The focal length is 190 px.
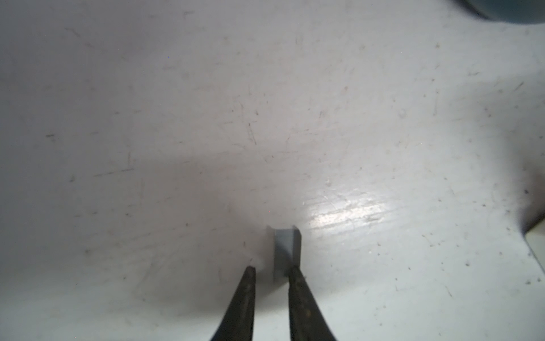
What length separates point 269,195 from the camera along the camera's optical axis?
0.091 meters

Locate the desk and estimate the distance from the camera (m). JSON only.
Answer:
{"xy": [206, 103], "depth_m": 0.082}

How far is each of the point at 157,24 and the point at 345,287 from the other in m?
0.144

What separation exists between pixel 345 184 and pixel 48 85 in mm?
132

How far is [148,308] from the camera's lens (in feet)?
0.320

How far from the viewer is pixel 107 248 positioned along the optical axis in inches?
3.58

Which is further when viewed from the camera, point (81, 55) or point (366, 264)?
point (366, 264)

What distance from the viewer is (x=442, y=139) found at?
0.090 m

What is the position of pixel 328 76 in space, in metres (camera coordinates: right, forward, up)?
(0.025, 0.083, 0.036)

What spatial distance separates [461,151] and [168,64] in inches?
5.43

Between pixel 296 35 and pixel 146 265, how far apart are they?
120 millimetres

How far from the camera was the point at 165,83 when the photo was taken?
0.080 metres

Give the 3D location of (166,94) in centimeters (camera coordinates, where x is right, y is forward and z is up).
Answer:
(-4.4, 8.1, 2.8)

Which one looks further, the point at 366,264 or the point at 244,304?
the point at 366,264

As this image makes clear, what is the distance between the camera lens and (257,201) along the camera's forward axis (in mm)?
91

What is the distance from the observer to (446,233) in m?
0.099

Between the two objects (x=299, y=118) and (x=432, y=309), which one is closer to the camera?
(x=299, y=118)

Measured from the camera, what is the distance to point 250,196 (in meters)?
0.091
